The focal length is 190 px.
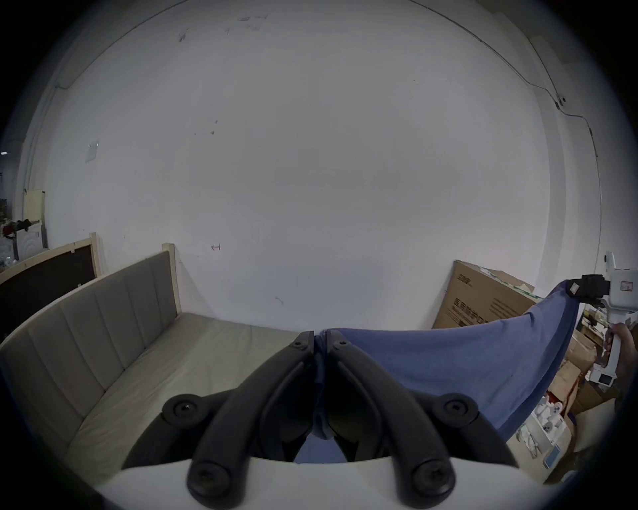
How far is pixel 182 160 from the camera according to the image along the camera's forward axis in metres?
0.693

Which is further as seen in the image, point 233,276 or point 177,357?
point 233,276

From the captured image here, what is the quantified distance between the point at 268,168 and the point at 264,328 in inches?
30.42

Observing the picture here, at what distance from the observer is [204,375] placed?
1.743 ft

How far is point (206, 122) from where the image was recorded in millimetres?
654

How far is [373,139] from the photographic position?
0.727 metres

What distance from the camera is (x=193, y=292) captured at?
2.838 feet

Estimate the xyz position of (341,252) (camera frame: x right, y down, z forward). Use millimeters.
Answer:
(102, -17, 853)

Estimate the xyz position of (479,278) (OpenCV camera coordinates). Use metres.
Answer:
(0.783, 0.112, 0.703)

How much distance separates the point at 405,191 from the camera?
2.604ft

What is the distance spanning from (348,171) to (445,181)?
521 millimetres

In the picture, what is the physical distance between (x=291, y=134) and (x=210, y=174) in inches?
16.24

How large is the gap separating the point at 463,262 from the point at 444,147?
63.6 cm

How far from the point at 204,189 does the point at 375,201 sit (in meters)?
0.790

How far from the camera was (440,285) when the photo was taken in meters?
0.932

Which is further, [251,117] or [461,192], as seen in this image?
[461,192]

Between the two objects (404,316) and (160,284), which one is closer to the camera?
(160,284)

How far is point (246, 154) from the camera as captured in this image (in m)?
0.719

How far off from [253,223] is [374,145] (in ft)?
2.126

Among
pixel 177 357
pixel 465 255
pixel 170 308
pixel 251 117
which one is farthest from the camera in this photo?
pixel 465 255

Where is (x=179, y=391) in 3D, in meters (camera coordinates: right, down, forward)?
(-0.481, 0.467, 0.417)

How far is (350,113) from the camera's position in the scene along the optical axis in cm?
69.0

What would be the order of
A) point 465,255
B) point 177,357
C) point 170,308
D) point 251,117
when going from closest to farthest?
point 177,357 < point 251,117 < point 170,308 < point 465,255
